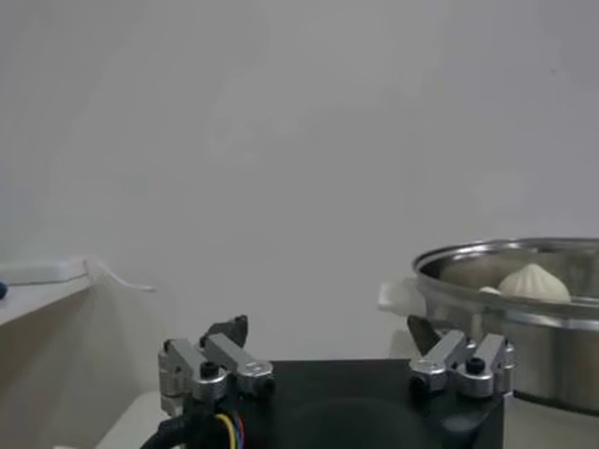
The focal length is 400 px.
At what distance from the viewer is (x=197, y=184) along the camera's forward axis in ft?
2.067

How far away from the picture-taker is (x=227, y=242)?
0.639 meters

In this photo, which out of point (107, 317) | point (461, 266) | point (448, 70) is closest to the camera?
point (461, 266)

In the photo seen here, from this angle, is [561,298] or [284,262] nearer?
[561,298]

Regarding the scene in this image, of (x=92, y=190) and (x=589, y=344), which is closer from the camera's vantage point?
(x=589, y=344)

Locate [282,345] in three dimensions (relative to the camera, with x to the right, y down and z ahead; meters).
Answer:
(-0.028, 0.199, 0.658)

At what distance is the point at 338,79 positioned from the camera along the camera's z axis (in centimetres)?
61.2

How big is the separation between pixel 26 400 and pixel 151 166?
44.7cm

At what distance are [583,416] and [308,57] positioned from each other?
0.545 metres

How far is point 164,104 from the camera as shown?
2.031 ft

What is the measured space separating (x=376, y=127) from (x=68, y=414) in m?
0.689

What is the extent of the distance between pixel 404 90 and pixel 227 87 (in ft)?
0.883

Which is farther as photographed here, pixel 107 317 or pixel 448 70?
pixel 107 317

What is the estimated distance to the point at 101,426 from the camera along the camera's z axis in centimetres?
67.2

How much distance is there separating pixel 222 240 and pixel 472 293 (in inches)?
16.72

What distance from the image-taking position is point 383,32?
604mm

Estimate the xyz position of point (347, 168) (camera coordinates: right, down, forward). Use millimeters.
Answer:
(74, -86, 625)

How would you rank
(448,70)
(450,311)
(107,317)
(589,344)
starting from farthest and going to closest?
1. (107,317)
2. (448,70)
3. (450,311)
4. (589,344)

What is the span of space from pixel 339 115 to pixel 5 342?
65.1 cm

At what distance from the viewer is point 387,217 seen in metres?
0.632

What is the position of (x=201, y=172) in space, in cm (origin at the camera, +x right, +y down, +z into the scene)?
(-15.1, -8.0, 62.8)

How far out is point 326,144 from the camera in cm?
62.2

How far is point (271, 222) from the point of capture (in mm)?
635
